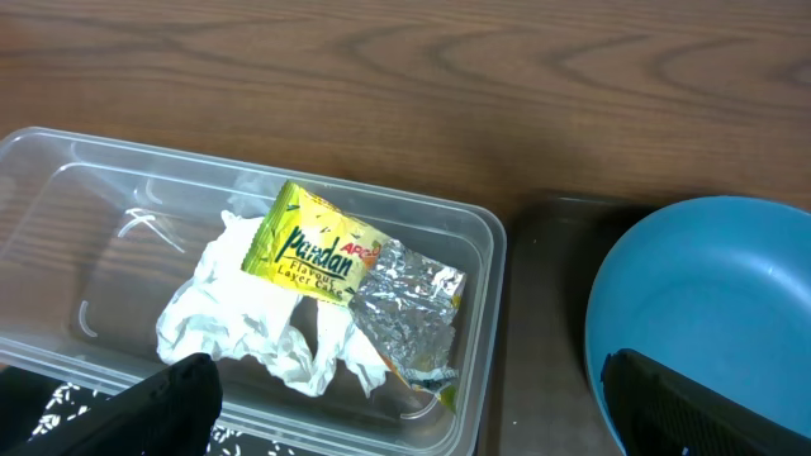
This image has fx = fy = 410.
Input: left/right distance from the fingertips to the small yellow-green snack packet near 313,252
Report lengths in centimetres. Leave out the unit. Use signs: + is right.
Output: -5.5
Input: After a 7.1 centimeters push forward along its pointing axis, is the end effector still shy of the small yellow-green snack packet near 313,252?
Output: yes
